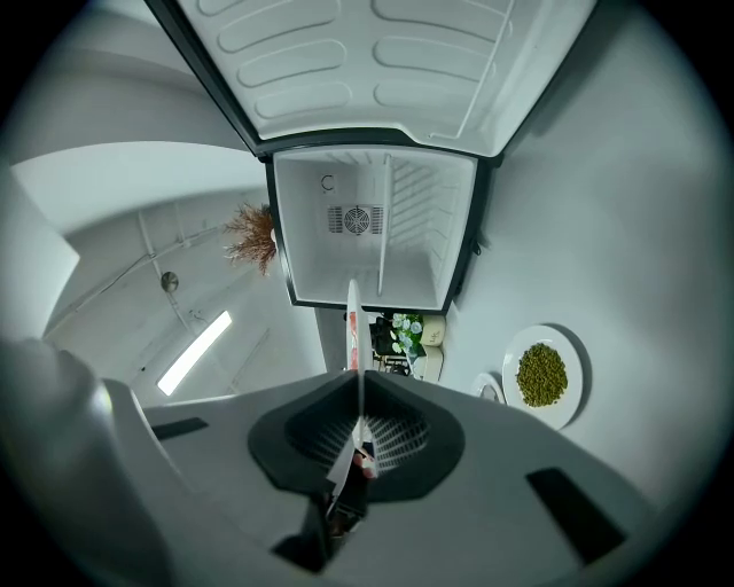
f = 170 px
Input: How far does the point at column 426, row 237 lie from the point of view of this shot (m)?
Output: 0.563 metres
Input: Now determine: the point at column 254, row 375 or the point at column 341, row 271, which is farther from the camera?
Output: the point at column 254, row 375
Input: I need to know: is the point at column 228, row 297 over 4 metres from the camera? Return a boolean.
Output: false
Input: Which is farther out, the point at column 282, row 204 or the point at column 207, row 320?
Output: the point at column 207, row 320
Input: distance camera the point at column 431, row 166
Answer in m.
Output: 0.386 metres
